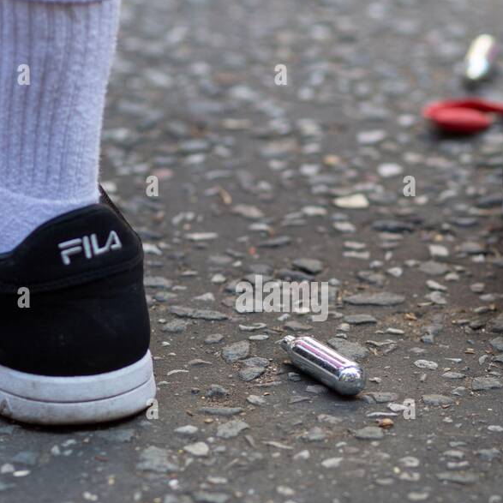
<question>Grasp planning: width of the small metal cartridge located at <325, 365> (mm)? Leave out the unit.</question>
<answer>18</answer>
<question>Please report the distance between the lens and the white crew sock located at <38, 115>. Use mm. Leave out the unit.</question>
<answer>929</answer>
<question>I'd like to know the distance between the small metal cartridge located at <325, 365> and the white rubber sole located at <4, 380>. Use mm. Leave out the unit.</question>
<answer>175</answer>
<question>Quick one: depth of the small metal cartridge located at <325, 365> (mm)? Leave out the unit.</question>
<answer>1001</answer>
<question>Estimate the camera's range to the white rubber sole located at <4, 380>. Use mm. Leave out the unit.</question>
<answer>953</answer>
